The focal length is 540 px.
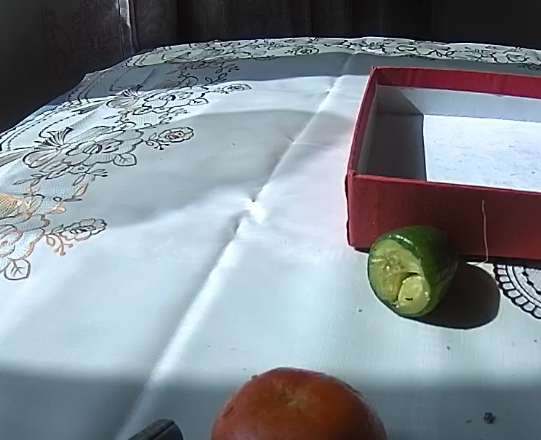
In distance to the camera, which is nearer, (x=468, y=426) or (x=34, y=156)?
(x=468, y=426)

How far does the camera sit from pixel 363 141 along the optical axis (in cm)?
25.8

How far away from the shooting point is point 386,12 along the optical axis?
45.10 inches

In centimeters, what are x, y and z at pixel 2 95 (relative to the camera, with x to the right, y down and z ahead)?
(-38.6, -18.6, 69.5)

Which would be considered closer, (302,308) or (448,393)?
(448,393)

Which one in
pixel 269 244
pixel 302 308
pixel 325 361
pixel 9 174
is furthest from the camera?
pixel 9 174

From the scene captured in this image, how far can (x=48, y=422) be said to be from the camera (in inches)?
6.34

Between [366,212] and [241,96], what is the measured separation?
0.810ft

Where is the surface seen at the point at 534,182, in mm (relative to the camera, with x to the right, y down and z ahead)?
(142, -24, 272)

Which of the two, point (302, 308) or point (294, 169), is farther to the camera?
point (294, 169)

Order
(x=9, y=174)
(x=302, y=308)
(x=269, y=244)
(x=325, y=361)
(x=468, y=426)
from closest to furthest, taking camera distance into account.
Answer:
(x=468, y=426), (x=325, y=361), (x=302, y=308), (x=269, y=244), (x=9, y=174)

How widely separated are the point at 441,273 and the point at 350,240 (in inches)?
2.01

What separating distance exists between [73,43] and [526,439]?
29.41 inches

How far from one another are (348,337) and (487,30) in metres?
1.224

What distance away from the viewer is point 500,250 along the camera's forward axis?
20.7cm

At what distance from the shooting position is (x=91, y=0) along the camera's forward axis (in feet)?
2.217

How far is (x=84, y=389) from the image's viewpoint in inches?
6.84

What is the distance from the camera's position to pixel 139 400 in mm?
167

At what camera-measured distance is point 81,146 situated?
37.6cm

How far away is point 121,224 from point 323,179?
10.9 cm

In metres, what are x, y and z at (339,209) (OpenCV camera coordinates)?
(0.033, -0.005, 0.260)

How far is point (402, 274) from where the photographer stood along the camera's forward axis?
0.604 ft

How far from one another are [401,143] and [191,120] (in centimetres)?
15.8
